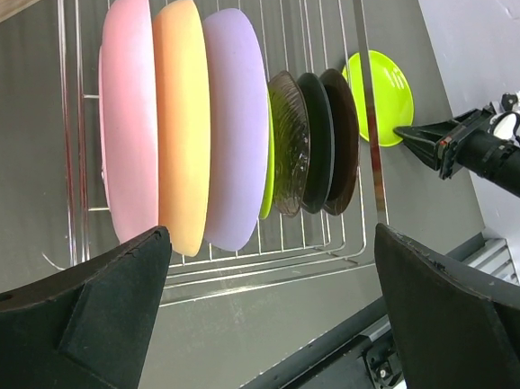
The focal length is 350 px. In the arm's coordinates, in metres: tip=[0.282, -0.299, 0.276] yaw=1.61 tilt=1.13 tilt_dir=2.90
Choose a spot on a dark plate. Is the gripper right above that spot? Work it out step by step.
Dark plate: pixel (318, 183)
Spot straight below the gripper: (199, 241)
Gap right in the picture ≈ 0.126 m
Gap up in the picture ≈ 0.057 m
Picture right, in the arm's axes = (cos(yaw), sin(yaw)) = (cos(1.61), sin(1.61)) = (-0.039, 0.999)
Picture up, in the arm's axes = (-sin(yaw), cos(yaw)) = (-0.999, -0.039)
Move = gap right * picture right + gap up * picture up = 0.126 * (-0.039, 0.999) + 0.057 * (-0.999, -0.039) = (-0.062, 0.124) m
New position = tip + move = (0.282, -0.299) + (-0.062, 0.124) = (0.220, -0.175) m
Length of the move = sqrt((-0.062)^2 + 0.124^2) = 0.139 m
Lined up (within 0.02 m)? 0.139 >= 0.02, so no
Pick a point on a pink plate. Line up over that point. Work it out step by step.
Pink plate: pixel (129, 71)
Spot straight below the gripper: (199, 241)
Gap right in the picture ≈ -0.055 m
Gap up in the picture ≈ 0.087 m
Picture right, in the arm's axes = (cos(yaw), sin(yaw)) = (cos(1.61), sin(1.61)) = (-0.039, 0.999)
Picture up, in the arm's axes = (-sin(yaw), cos(yaw)) = (-0.999, -0.039)
Move = gap right * picture right + gap up * picture up = -0.055 * (-0.039, 0.999) + 0.087 * (-0.999, -0.039) = (-0.085, -0.058) m
New position = tip + move = (0.282, -0.299) + (-0.085, -0.058) = (0.197, -0.357) m
Length of the move = sqrt((-0.085)^2 + (-0.058)^2) = 0.103 m
Lined up before the move (within 0.02 m)? 0.103 >= 0.02, so no
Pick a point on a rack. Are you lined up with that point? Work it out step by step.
Rack: pixel (304, 246)
Spot straight below the gripper: (199, 241)
Gap right in the picture ≈ 0.194 m
Gap up in the picture ≈ 0.001 m
Picture right, in the arm's axes = (cos(yaw), sin(yaw)) = (cos(1.61), sin(1.61)) = (-0.039, 0.999)
Picture up, in the arm's axes = (-sin(yaw), cos(yaw)) = (-0.999, -0.039)
Move = gap right * picture right + gap up * picture up = 0.194 * (-0.039, 0.999) + 0.001 * (-0.999, -0.039) = (-0.009, 0.194) m
New position = tip + move = (0.282, -0.299) + (-0.009, 0.194) = (0.273, -0.105) m
Length of the move = sqrt((-0.009)^2 + 0.194^2) = 0.194 m
Lined up (within 0.02 m)? 0.194 >= 0.02, so no
